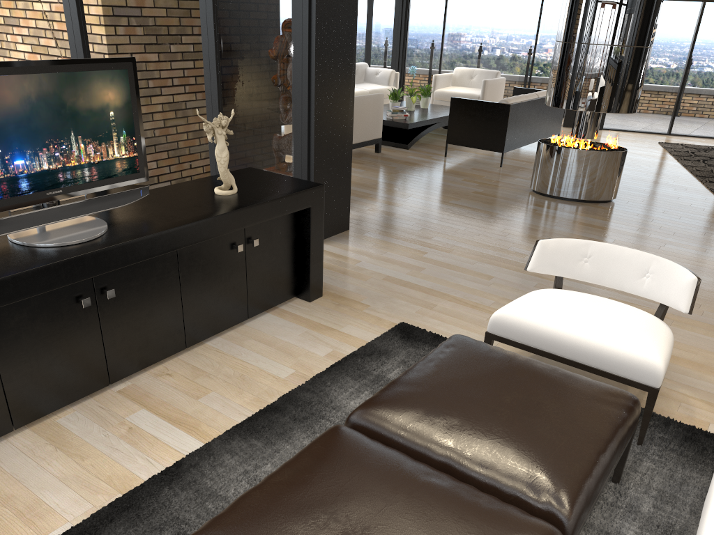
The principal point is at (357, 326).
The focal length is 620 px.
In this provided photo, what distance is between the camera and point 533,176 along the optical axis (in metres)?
6.63

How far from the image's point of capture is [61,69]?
99.6 inches

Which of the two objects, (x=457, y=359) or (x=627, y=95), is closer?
(x=457, y=359)

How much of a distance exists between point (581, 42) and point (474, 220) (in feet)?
6.53

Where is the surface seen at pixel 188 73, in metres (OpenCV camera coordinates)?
(-0.99, -1.48, 3.61)

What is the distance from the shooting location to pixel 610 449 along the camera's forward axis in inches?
80.2

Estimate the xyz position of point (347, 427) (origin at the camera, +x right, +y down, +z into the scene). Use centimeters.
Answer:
(-3, 34, 205)

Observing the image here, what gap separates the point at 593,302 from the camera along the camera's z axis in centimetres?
304

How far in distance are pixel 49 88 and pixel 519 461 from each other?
2325 mm

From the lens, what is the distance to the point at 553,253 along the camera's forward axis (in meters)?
3.17

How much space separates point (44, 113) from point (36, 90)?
89mm

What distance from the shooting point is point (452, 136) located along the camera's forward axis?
7.93m

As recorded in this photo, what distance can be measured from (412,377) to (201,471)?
927 millimetres

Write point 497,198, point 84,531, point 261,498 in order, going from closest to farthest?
1. point 261,498
2. point 84,531
3. point 497,198

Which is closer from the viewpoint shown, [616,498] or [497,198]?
[616,498]

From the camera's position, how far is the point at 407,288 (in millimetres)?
4205

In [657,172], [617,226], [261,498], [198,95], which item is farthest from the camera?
[657,172]

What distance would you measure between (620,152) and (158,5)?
15.3 ft

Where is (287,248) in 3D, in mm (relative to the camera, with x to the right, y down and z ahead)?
(-420, -473, 3728)

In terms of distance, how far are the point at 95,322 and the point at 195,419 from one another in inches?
24.7

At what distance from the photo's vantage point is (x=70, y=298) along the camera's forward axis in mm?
2642

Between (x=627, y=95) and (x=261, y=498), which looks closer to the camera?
(x=261, y=498)

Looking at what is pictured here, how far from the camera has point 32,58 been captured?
289cm
